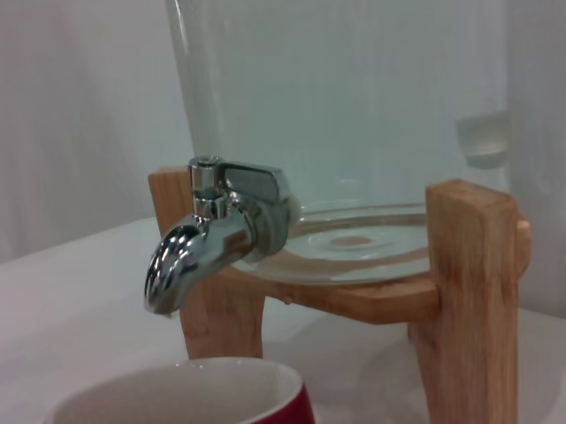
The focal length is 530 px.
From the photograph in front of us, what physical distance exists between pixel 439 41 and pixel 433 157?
2.41 inches

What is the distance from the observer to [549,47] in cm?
33.3

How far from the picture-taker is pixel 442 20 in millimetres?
276

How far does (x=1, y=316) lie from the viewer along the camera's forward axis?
48.4 centimetres

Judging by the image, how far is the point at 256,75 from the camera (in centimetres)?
22.7

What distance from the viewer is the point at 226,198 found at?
0.206 meters

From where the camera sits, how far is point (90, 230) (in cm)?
80.7

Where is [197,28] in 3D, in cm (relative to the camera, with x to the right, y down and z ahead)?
(-3.8, -7.8, 22.7)

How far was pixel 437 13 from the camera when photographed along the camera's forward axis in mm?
269

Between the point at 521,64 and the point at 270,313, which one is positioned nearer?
the point at 521,64

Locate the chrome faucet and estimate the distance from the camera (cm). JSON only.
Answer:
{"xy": [208, 234], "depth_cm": 20.8}

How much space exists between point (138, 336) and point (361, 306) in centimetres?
25.8

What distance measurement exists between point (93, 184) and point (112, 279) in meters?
0.282

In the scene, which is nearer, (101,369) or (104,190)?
(101,369)

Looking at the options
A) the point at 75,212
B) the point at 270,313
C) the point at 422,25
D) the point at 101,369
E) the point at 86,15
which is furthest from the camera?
the point at 75,212

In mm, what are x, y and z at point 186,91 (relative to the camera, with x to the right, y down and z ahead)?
(-46, -55, 241)

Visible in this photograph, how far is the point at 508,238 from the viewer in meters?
0.183

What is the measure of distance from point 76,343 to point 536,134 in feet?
1.210
